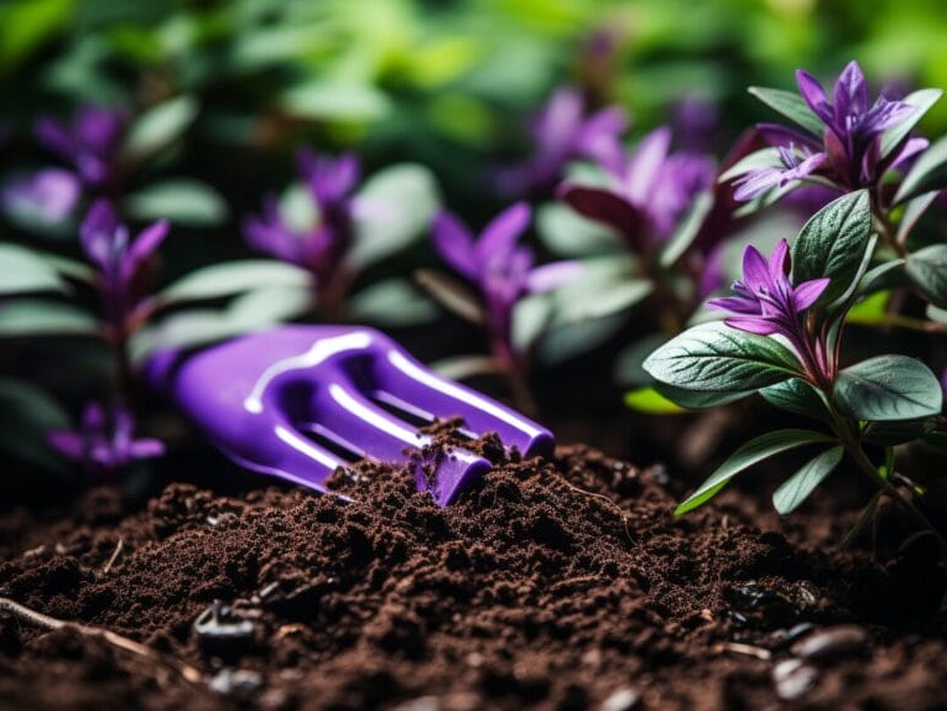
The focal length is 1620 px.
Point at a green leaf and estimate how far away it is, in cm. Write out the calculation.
Location: (750, 460)
Endpoints: (675, 509), (820, 432)
Size in the image = √((820 − 675)² + (509 − 432)²) = 164 px
Real size ≈ 4.6 cm
Depth = focal length × real size ÷ size in the image = 1620 × 4.6 ÷ 164 = 45.4 cm
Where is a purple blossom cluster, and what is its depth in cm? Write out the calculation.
Location: (837, 141)
Endpoints: (735, 183), (914, 108)
Size in the image = √((914 − 735)² + (183 − 108)²) = 194 px
Real size ≈ 5.5 cm
Depth = focal length × real size ÷ size in the image = 1620 × 5.5 ÷ 194 = 45.9 cm
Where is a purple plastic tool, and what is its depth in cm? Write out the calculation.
Location: (332, 405)
Endpoints: (149, 372), (552, 444)
Size in the image = √((552 − 149)² + (444 − 372)²) = 409 px
Real size ≈ 13.2 cm
Depth = focal length × real size ÷ size in the image = 1620 × 13.2 ÷ 409 = 52.3 cm
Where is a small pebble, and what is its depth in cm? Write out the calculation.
Location: (831, 643)
Endpoints: (792, 650), (868, 634)
Size in the image = √((868 − 792)² + (650 − 634)²) = 78 px
Real size ≈ 2.0 cm
Depth = focal length × real size ÷ size in the image = 1620 × 2.0 ÷ 78 = 41.5 cm
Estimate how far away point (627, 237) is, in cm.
57.2
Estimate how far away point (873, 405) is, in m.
0.43
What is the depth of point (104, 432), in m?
0.58
